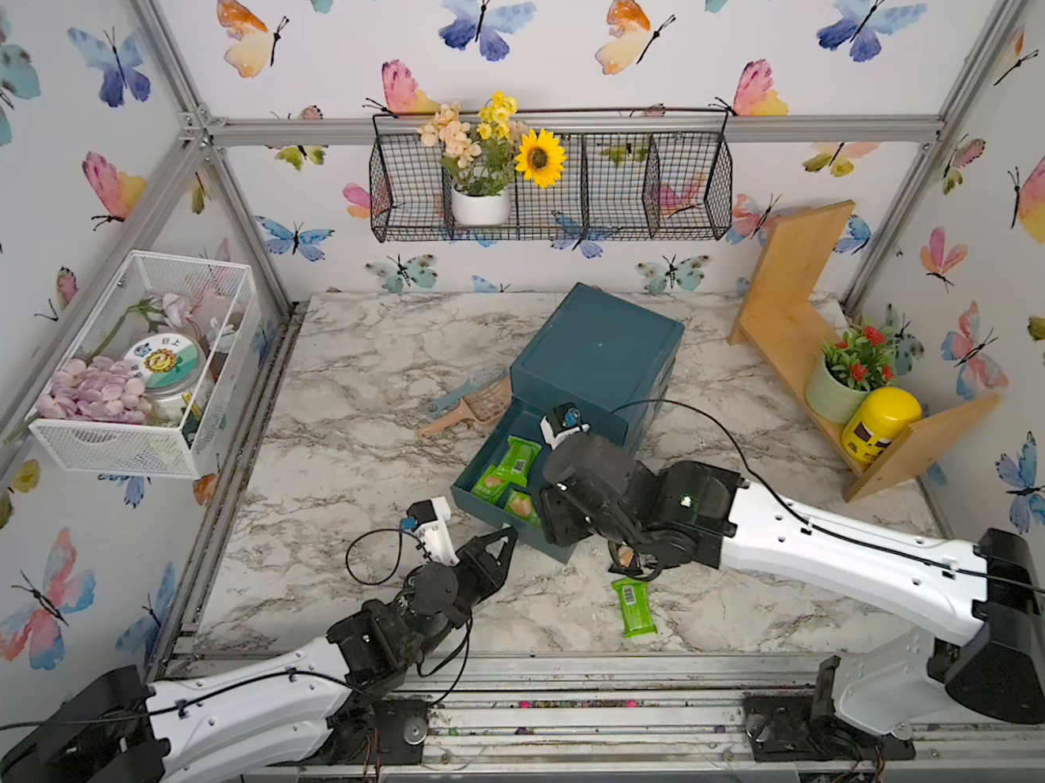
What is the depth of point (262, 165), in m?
1.02
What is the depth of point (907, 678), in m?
0.53
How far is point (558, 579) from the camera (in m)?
0.88
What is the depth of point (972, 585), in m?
0.42
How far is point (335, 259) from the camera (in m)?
1.19
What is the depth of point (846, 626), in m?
0.84
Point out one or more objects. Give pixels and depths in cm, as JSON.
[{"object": "small wooden dustpan brush", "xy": [485, 400], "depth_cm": 107.9}, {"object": "wooden zigzag shelf", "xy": [783, 335], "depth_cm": 108.0}, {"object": "pink artificial flowers", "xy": [99, 388], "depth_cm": 60.6}, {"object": "round green tin", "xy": [170, 364], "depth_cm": 66.5}, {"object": "green pot red flowers", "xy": [850, 367], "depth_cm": 87.9}, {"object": "white flower pot with sunflower", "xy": [483, 160], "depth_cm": 88.1}]
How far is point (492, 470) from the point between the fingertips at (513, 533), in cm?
10.6
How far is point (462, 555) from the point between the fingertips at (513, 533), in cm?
10.9
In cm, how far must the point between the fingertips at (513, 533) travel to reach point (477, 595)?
11.3
